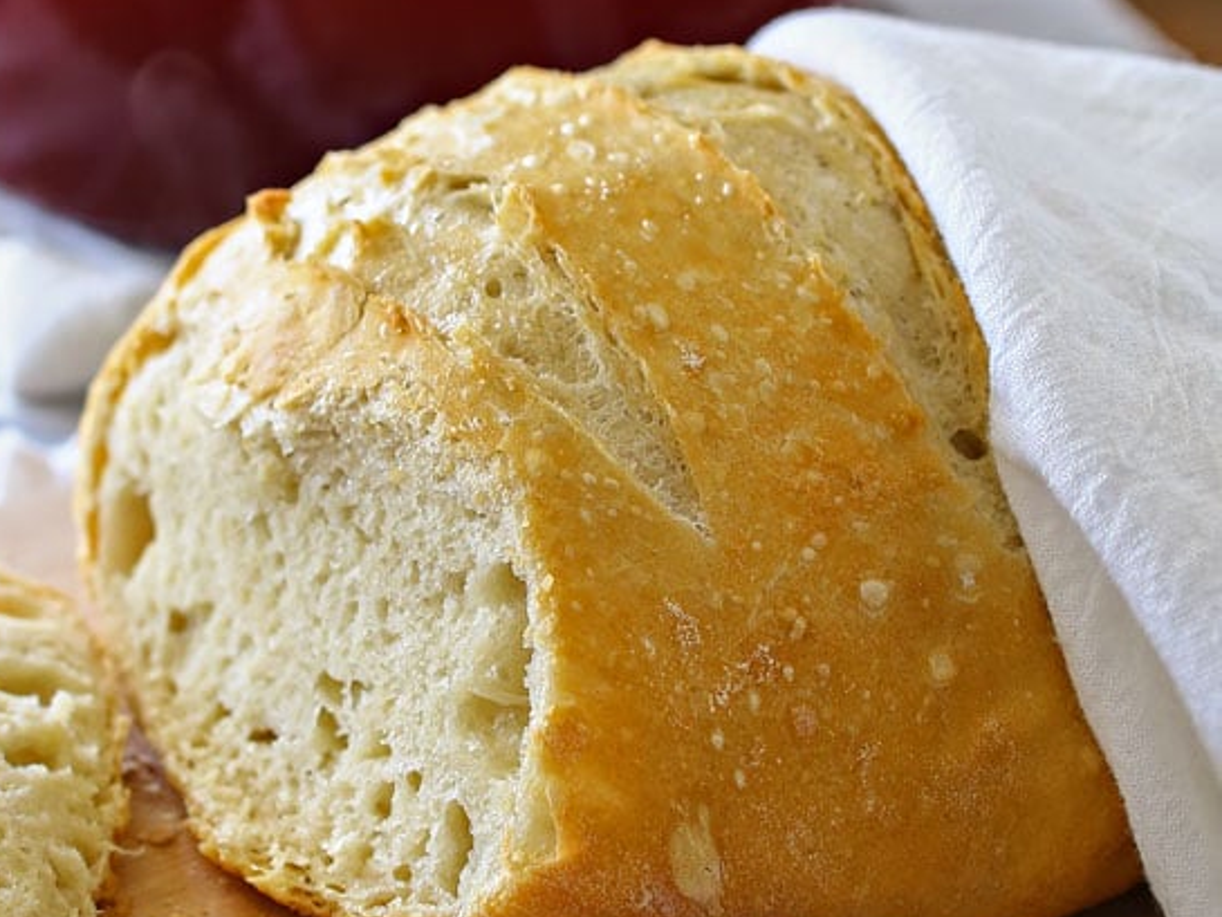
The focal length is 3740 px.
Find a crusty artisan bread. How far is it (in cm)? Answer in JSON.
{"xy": [590, 539], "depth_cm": 59.3}
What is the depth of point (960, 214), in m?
0.63
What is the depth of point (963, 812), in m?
0.60
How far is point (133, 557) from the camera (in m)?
0.67
